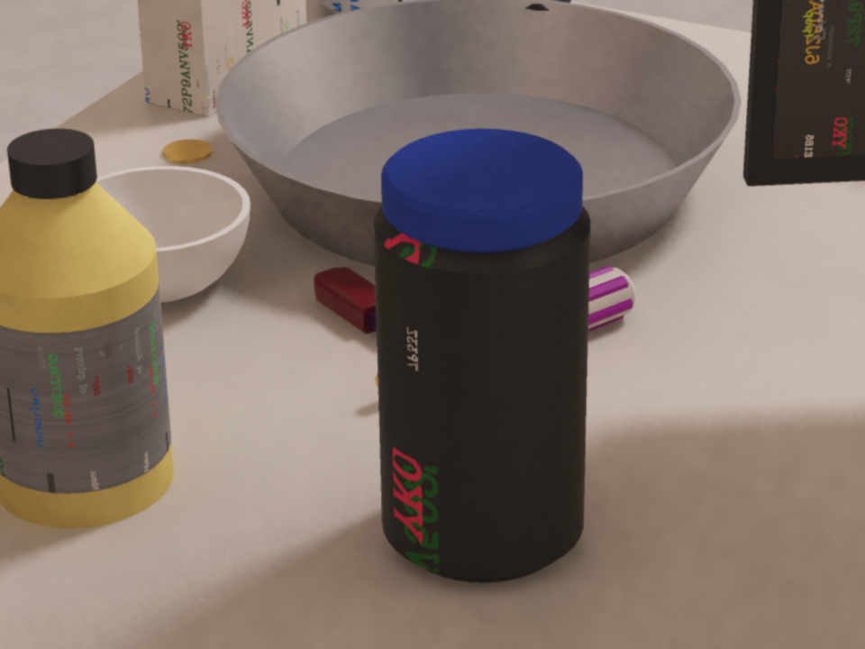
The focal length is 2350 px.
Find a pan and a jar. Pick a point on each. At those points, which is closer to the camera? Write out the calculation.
Pan: pixel (477, 77), depth: about 117.5 cm
Jar: pixel (482, 352), depth: about 76.5 cm
Compare the depths: 76.5 < 117.5
Closer to the camera: jar
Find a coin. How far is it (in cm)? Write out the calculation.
Pixel: (187, 150)
Opposite edges: (163, 150), (212, 150)
Span in the image = 212 - 163 = 49 px
Actual span: about 2.3 cm
Distance from the camera = focal length * actual span / span in the image = 2350 * 2.3 / 49 = 110.3 cm
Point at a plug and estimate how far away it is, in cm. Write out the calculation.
Pixel: (348, 297)
Opposite edges: (338, 314), (362, 277)
Span in the image = sqrt((362 - 338)^2 + (314 - 277)^2) = 44 px
Actual span: about 1.9 cm
Distance from the camera = focal length * actual span / span in the image = 2350 * 1.9 / 44 = 101.5 cm
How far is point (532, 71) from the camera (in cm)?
117.2
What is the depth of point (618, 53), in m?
1.152
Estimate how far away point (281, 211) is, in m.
1.052
